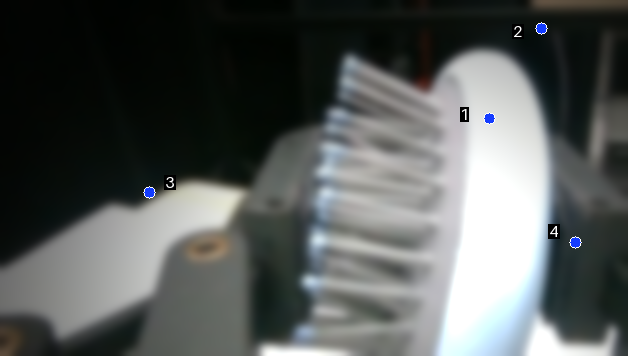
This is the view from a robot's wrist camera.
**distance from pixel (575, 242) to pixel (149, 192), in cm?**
~151.6 centimeters

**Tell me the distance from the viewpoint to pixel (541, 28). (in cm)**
Close to 88.5 centimeters.

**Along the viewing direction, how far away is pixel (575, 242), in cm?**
7.1 centimeters or so.

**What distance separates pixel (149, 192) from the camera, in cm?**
I'd say 149.8 centimeters.

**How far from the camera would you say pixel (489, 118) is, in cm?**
Maybe 7.8 centimeters.

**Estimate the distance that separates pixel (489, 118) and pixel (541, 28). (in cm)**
It's about 94.7 centimeters.

